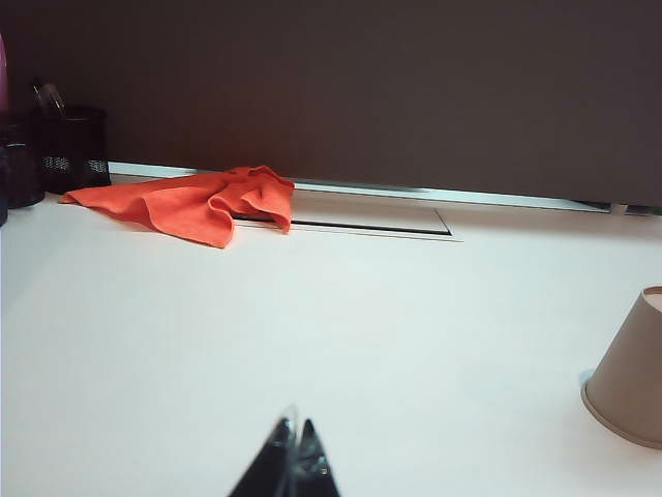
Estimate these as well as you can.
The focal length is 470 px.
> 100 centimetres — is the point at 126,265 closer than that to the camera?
Yep
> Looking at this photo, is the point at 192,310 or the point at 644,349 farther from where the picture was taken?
The point at 192,310 is deeper.
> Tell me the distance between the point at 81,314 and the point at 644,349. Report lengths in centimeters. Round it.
I get 43 centimetres.
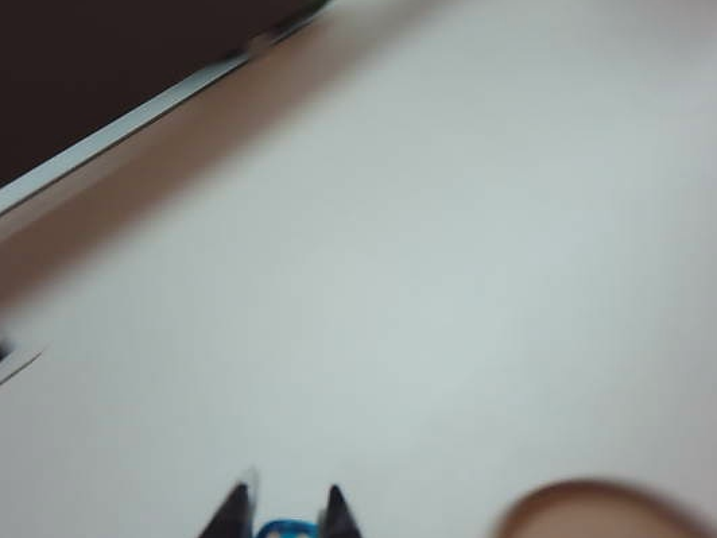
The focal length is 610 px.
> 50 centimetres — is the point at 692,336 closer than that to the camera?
Yep
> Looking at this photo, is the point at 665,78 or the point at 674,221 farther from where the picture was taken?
The point at 665,78 is deeper.
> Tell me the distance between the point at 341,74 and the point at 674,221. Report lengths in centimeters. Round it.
I get 28 centimetres.
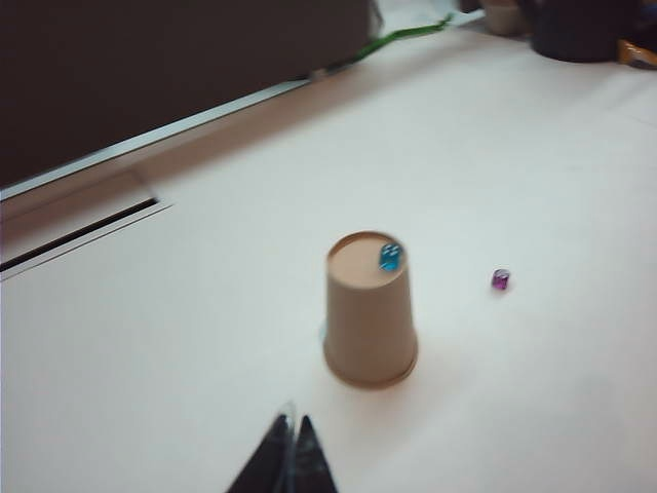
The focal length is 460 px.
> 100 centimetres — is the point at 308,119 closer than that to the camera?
Yep
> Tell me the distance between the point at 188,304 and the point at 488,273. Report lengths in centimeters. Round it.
I get 26 centimetres.
